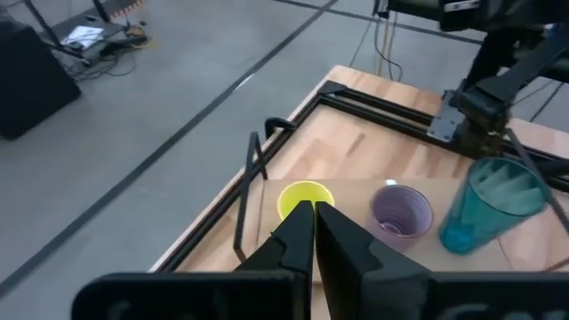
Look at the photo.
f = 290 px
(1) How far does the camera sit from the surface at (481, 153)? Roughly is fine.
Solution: The distance from the camera to the surface at (481, 153) is 618 millimeters.
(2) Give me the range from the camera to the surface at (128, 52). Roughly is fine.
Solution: The distance from the camera to the surface at (128, 52) is 2834 millimeters.
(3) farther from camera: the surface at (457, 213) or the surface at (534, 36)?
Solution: Seen from the camera, of the surface at (457, 213) and the surface at (534, 36) the further one is the surface at (534, 36).
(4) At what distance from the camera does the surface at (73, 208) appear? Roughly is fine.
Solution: The camera's distance to the surface at (73, 208) comes out to 1671 millimeters.
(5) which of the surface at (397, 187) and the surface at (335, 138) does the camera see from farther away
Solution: Given the surface at (397, 187) and the surface at (335, 138), the farther one from the lens is the surface at (335, 138).
